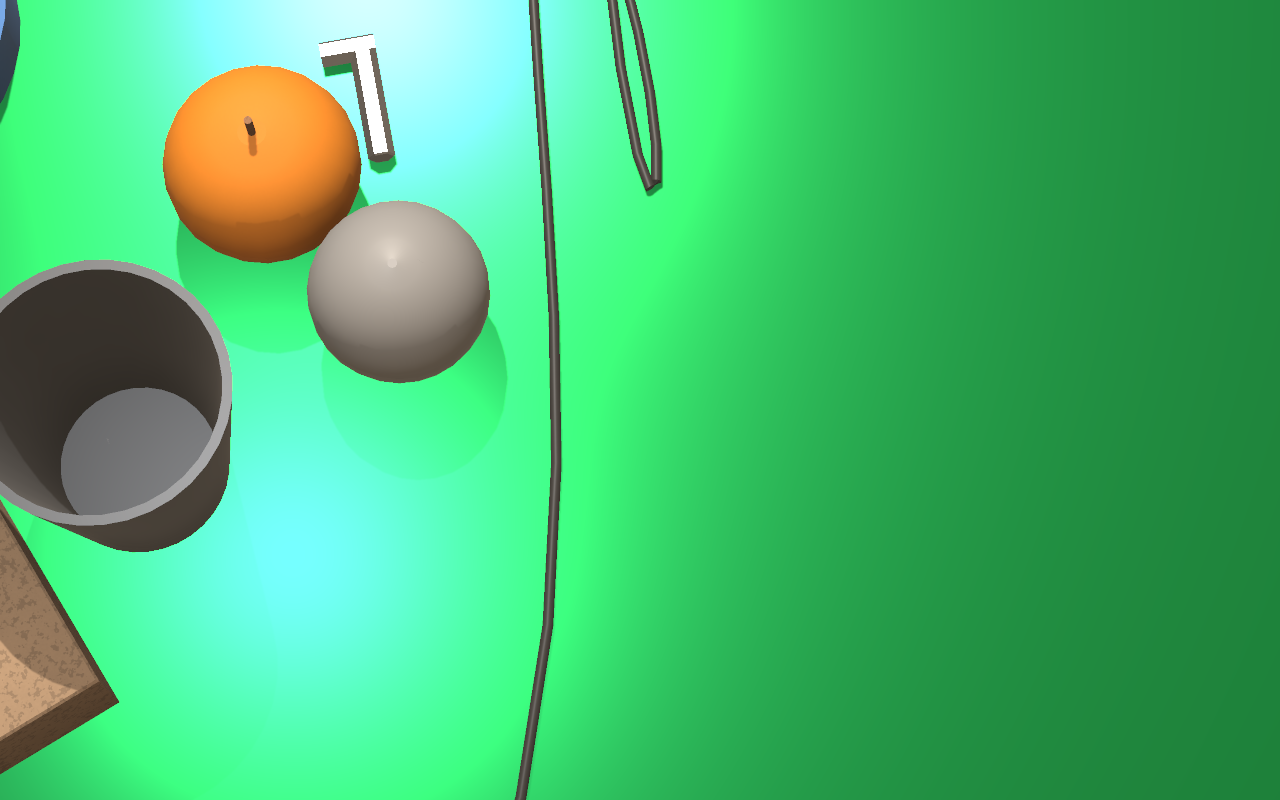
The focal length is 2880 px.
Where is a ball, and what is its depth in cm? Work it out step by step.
Location: (398, 291)
Opposite edges: (370, 205), (427, 377)
Apparent size = √((427 − 370)² + (377 − 205)²) = 181 px
Actual size ≈ 5.6 cm
Depth = focal length × actual size ÷ apparent size = 2880 × 5.6 ÷ 181 = 89.1 cm
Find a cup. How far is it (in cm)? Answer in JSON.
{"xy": [113, 404], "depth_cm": 91.2}
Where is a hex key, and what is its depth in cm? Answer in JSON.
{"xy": [365, 90], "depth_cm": 93.7}
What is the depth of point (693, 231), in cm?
93.4
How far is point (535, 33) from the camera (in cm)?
94.8
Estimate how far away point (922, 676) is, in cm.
89.5
